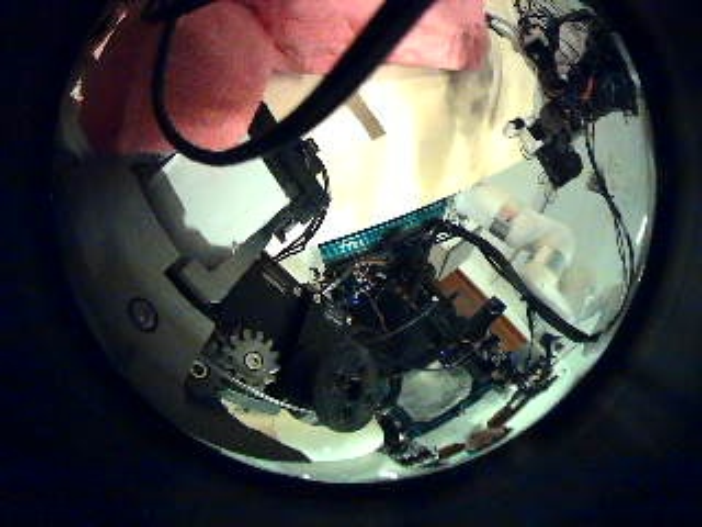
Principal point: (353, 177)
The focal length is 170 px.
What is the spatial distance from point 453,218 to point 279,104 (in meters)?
0.472

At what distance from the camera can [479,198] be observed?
0.321 metres

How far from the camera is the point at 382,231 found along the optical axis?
1.094 feet

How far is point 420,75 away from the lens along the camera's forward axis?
170 millimetres

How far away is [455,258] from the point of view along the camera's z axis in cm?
102.2

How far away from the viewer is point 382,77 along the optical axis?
0.156m

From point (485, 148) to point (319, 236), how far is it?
362mm

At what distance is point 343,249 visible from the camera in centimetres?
31.4

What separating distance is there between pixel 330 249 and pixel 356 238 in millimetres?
55

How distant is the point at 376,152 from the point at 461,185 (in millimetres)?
227

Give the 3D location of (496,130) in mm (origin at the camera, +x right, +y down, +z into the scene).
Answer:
(316, -104, 284)

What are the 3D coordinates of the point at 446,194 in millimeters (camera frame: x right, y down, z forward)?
(176, 31, 289)

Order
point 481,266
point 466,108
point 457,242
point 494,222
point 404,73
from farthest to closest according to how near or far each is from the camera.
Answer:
point 481,266
point 457,242
point 494,222
point 466,108
point 404,73

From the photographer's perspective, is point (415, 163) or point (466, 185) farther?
point (466, 185)

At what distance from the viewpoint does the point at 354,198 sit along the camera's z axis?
8.20 inches

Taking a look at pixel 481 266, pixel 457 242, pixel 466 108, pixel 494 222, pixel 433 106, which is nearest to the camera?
pixel 433 106

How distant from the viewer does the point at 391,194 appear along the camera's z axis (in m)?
0.231

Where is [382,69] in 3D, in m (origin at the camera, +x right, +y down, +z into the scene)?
(0.030, -0.113, 0.152)

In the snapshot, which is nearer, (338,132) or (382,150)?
(338,132)

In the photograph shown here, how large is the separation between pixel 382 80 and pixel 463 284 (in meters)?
1.676

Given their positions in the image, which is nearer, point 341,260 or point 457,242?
point 341,260

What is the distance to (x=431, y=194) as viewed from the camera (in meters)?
0.269

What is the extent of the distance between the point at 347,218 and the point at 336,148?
98mm
